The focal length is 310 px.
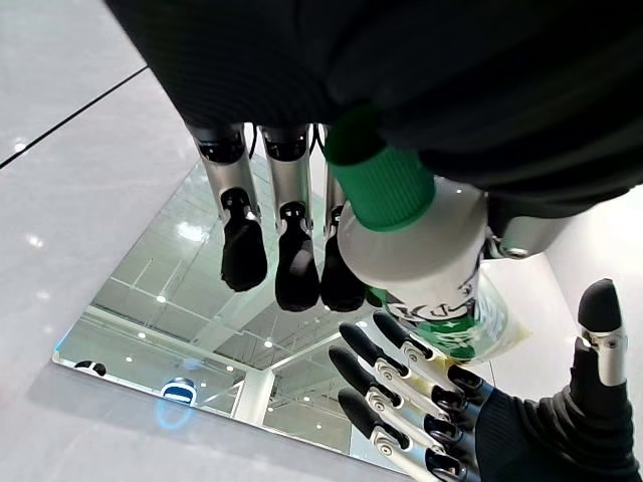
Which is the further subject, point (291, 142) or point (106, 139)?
point (106, 139)

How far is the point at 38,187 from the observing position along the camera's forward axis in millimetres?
472

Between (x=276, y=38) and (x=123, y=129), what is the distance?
0.72 meters

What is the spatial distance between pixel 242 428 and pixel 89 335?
0.820 feet

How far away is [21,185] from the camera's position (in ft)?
1.50

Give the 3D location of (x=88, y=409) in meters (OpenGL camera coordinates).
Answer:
(-0.290, -0.183, -0.382)

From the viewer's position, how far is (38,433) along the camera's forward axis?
0.35 metres

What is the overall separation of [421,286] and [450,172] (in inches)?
2.09

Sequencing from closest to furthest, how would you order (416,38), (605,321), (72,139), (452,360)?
(416,38) → (605,321) → (452,360) → (72,139)

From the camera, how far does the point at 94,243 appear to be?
1.589 ft

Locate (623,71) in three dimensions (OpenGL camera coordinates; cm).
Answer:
(4.0, 2.5, -4.2)

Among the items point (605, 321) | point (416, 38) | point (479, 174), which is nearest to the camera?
point (416, 38)

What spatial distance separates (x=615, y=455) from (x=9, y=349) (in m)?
0.56

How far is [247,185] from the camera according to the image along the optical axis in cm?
13.3

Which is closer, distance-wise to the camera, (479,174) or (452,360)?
(479,174)

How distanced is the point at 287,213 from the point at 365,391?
146 millimetres

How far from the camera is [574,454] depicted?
0.571ft

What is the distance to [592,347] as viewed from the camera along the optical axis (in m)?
0.17

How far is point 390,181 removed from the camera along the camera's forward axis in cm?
9.3

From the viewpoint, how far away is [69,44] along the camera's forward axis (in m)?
0.62

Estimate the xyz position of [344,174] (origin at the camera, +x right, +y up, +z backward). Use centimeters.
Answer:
(0.5, 2.6, -9.4)

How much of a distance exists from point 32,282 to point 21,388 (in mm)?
134
